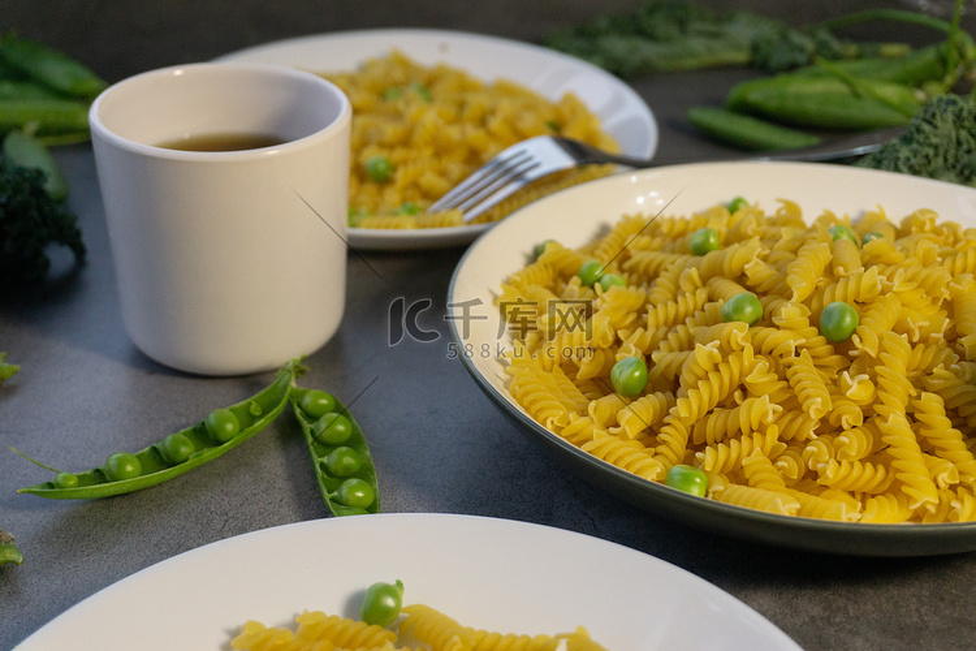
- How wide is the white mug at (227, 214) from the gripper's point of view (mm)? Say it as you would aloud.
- Seventy-two millimetres.
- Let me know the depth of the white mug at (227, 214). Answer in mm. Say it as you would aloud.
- Three hundred ninety-one millimetres.
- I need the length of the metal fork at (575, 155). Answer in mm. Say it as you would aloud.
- One hundred seventy-seven millimetres.
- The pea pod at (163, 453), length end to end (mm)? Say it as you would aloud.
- Ninety millimetres.
